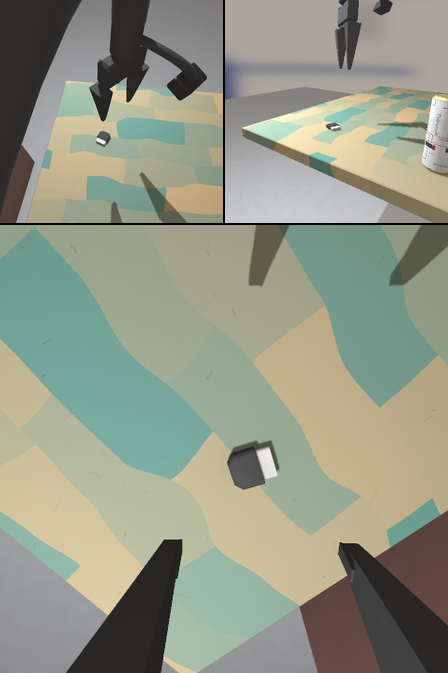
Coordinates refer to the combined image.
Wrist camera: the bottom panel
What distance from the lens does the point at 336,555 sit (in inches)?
14.86

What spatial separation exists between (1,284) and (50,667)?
169.0 centimetres

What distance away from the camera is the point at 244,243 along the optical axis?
0.281 metres

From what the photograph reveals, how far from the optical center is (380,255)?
28.6cm

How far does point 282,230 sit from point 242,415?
5.26 inches

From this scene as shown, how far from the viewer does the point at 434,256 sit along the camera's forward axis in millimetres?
287

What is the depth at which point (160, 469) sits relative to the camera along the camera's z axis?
34.0 centimetres

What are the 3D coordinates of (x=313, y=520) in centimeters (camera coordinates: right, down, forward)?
(8.1, 6.4, 36.3)

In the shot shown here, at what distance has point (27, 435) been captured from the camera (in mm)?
327

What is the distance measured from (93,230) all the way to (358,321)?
0.197 m

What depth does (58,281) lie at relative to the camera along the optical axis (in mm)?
286

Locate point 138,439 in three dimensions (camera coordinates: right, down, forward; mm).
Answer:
(-69, -8, 330)

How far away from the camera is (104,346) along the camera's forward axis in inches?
11.93

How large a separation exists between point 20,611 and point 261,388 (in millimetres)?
1523

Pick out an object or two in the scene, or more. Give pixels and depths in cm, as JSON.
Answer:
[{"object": "plug", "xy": [251, 467], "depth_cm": 33.1}]
